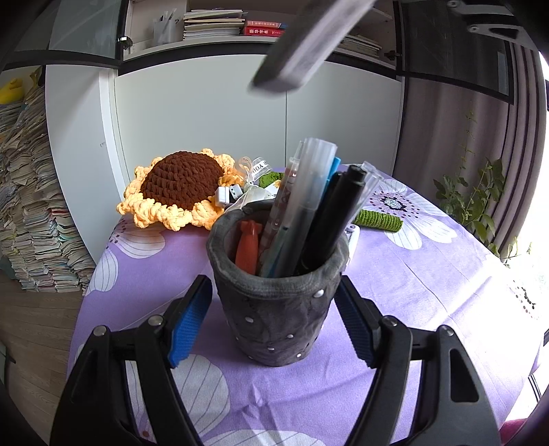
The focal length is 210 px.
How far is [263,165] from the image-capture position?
12.65 inches

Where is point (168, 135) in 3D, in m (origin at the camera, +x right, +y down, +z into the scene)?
(-0.312, -0.258, 0.515)

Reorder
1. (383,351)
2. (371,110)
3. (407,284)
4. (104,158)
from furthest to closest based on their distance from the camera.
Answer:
(371,110) → (104,158) → (407,284) → (383,351)

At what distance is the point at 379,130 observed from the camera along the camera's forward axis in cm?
71.8

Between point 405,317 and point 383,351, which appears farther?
point 405,317

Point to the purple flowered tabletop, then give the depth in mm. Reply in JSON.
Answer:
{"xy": [429, 268], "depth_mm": 206}

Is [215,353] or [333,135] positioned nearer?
[215,353]

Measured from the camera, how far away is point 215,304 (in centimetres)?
17.4

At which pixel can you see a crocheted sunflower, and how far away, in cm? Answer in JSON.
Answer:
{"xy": [179, 189], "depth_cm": 24.8}

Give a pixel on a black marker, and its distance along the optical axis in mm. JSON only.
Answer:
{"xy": [337, 213], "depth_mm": 75}

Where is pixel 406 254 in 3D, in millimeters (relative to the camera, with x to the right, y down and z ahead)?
(167, 39, 230)

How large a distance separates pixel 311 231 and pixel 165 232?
248 mm

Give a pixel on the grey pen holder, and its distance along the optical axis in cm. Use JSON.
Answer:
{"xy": [278, 302], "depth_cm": 7.7}

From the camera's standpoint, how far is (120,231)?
0.26 m

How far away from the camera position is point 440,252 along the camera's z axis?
0.23 meters

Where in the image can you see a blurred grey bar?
(302,44)

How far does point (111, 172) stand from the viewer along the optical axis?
0.45 metres

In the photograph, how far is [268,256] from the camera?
0.311 ft

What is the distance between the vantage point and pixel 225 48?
1.440ft

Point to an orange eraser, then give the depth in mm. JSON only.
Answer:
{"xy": [247, 247], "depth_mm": 100}

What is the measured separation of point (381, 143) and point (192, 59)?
0.76 m

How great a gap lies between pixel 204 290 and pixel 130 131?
61.1 cm

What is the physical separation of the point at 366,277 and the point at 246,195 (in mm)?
156
